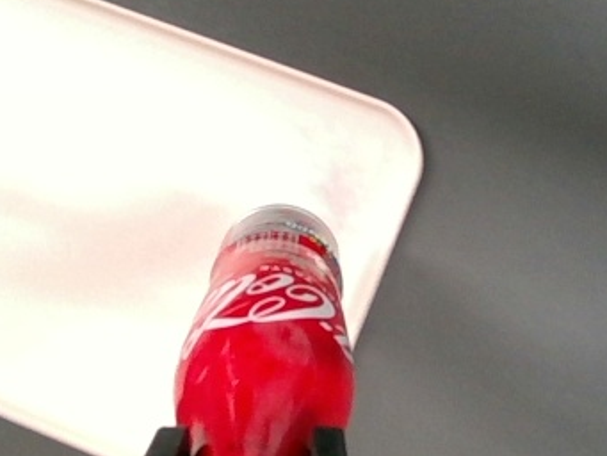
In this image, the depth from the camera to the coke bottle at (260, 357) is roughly 6 inches.
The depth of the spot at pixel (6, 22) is 15 inches.
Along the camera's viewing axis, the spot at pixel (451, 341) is 16 inches out.
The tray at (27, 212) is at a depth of 16 inches.
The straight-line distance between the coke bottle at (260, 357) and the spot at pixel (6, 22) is 13 inches.
